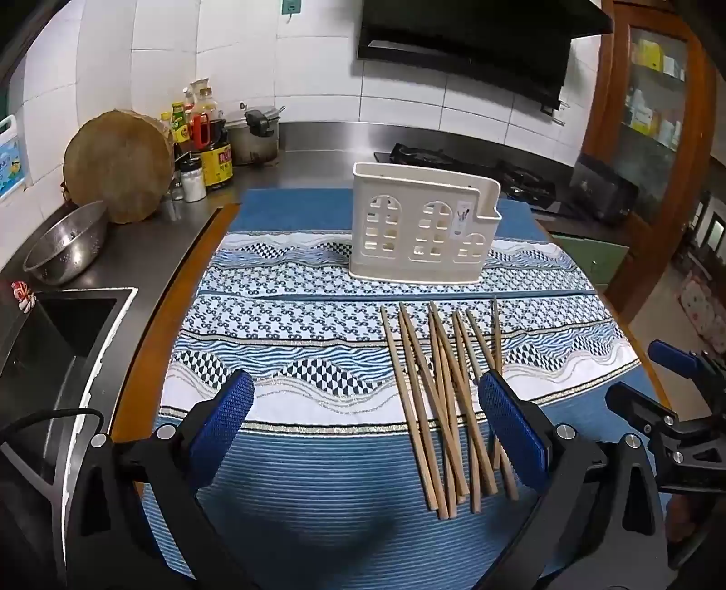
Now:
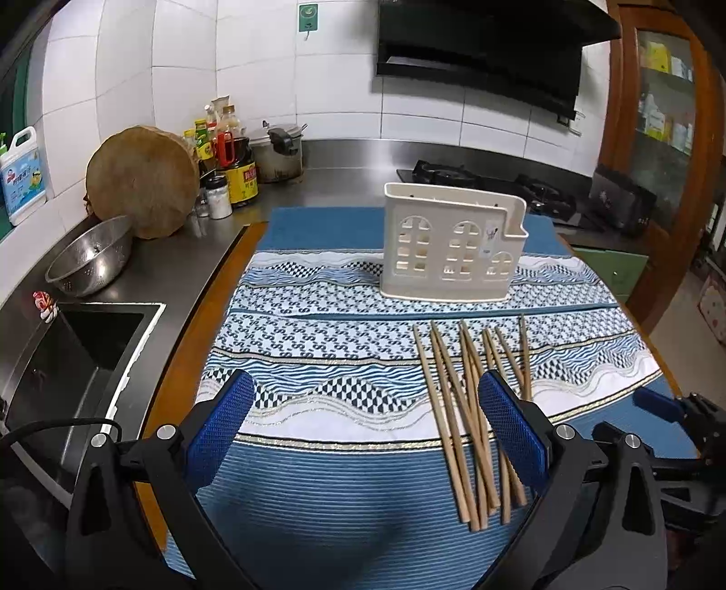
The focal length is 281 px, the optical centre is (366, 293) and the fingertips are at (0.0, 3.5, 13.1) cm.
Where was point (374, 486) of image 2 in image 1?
[340, 471]
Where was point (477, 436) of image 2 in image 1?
[445, 421]
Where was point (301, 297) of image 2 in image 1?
[269, 278]
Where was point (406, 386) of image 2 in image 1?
[372, 368]
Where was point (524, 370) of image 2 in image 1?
[495, 354]
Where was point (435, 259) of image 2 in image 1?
[405, 240]
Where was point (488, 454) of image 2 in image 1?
[457, 439]
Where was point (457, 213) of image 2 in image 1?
[427, 193]
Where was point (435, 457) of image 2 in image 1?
[402, 441]
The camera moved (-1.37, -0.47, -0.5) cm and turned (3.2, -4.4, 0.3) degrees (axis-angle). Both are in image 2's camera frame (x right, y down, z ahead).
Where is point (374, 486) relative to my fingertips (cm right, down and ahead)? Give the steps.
Same point in image 1: (340, 471)
Lens distortion: too large to triangulate
Depth by eye ≈ 19.8 cm
Right of the camera ≈ 0.7 cm
Down from the camera ≈ 16.5 cm
Offset = (right, down, depth) - fingertips = (0.7, 16.5, 19.8) - (0.0, 3.5, 13.1) = (0.7, 13.0, 6.7) cm
Between the fingers? no
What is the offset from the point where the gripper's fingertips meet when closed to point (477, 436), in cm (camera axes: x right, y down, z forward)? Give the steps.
Same point in image 1: (445, 421)
Lens distortion: too large to triangulate
Depth by eye ≈ 22.4 cm
Right of the camera ≈ 10.4 cm
Down from the camera ≈ 13.4 cm
Offset = (right, down, depth) - fingertips = (10.4, 13.4, 22.4) - (0.0, 3.5, 13.1) = (10.4, 9.9, 9.3) cm
Between the fingers? no
